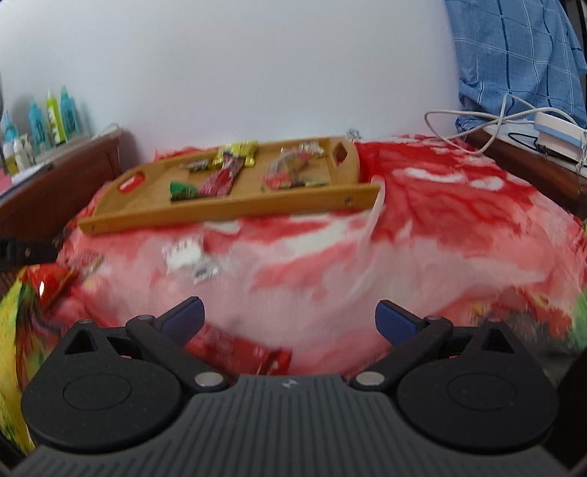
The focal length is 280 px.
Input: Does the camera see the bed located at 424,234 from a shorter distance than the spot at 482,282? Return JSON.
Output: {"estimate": false}
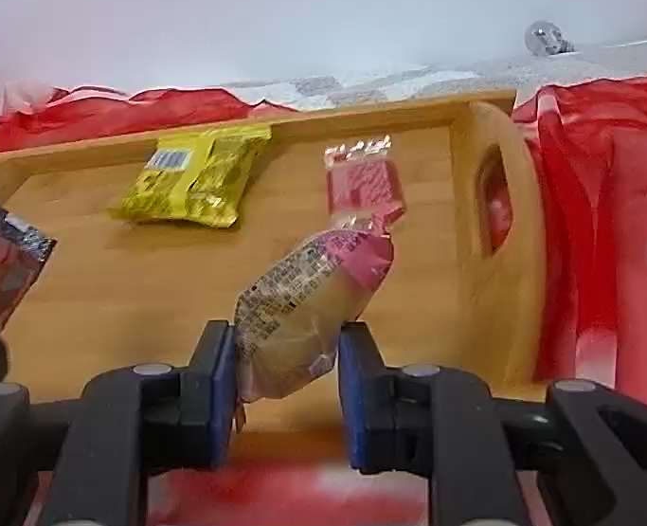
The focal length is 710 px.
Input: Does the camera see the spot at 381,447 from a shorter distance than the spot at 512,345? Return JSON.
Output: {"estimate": true}
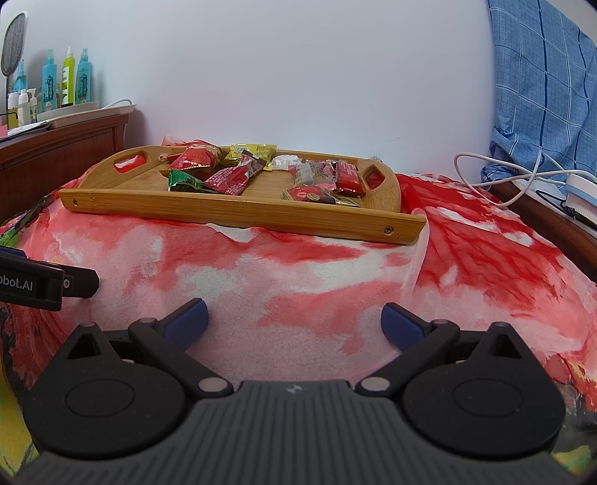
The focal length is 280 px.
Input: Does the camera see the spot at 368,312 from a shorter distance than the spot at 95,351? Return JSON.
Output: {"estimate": false}
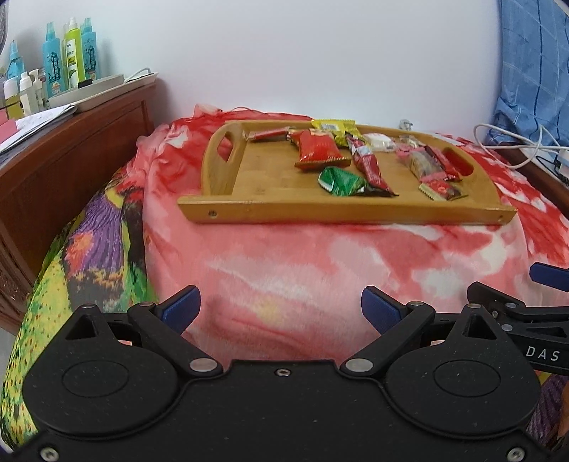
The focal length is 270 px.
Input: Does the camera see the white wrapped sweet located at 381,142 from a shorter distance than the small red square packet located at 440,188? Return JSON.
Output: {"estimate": false}
